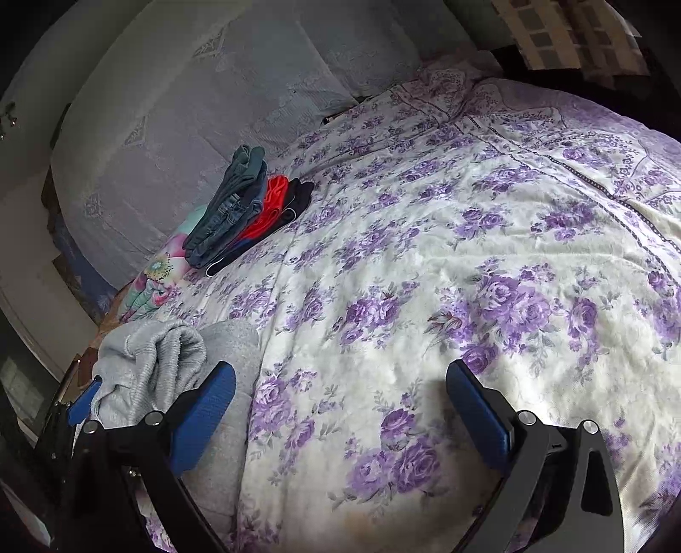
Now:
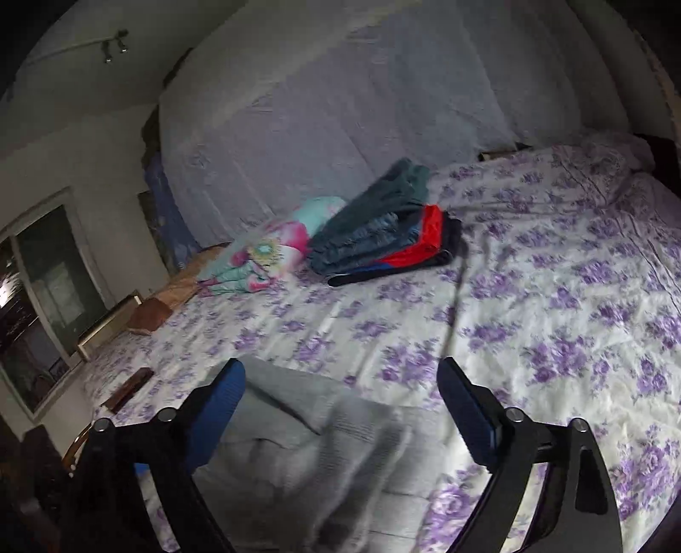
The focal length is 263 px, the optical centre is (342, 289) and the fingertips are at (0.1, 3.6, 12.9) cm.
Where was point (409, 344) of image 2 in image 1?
[251, 287]
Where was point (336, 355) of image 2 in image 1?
[206, 319]
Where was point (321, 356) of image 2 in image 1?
[198, 325]
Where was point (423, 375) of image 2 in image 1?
[256, 304]
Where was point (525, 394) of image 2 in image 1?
[332, 283]
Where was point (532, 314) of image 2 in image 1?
[349, 224]
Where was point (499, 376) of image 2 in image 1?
[312, 280]
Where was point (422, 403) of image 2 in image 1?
[254, 324]
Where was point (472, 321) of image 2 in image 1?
[299, 251]
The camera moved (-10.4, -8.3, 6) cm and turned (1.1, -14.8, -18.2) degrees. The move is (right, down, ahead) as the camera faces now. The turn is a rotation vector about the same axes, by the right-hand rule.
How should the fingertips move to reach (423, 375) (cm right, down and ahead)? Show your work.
Same point in image 1: (256, 304)
Lens distortion: too large to triangulate
Estimated depth ≈ 24.3 cm
Right of the camera ≈ 8.1 cm
Down from the camera ≈ 8.6 cm
From the fingertips = (right, down, depth) - fingertips = (8.1, 8.6, 24.3) - (0.1, 3.6, 12.9) = (8.0, 5.0, 11.4) cm
If I closed now, would that point be between the fingertips? no
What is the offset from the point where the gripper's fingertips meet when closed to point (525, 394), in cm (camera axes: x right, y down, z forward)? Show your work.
Same point in image 1: (332, 283)
Lens distortion: too large to triangulate
Estimated depth ≈ 17.1 cm
Right of the camera ≈ 15.6 cm
Down from the camera ≈ 8.9 cm
From the fingertips = (right, down, depth) - fingertips = (15.6, 8.9, 17.1) - (0.1, 3.6, 12.9) = (15.5, 5.3, 4.2) cm
If I closed now, would that point be between the fingertips? no
